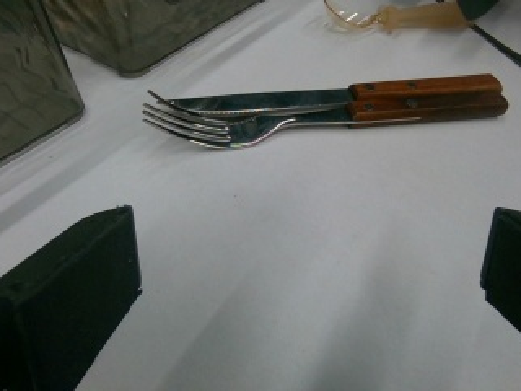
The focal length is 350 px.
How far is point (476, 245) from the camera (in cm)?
15.5
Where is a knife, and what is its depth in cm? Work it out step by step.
Position in the image: (284, 101)
Endpoints: (172, 105), (502, 87)
Size in the image = √((502 - 172)² + (105 - 87)²) = 330 px
Real size ≈ 19.0 cm
Depth = focal length × real size / size in the image = 350 × 19.0 / 330 = 20.2 cm
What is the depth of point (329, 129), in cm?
19.4
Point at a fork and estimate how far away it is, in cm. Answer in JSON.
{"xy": [217, 134], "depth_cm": 17.9}
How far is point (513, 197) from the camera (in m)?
0.175
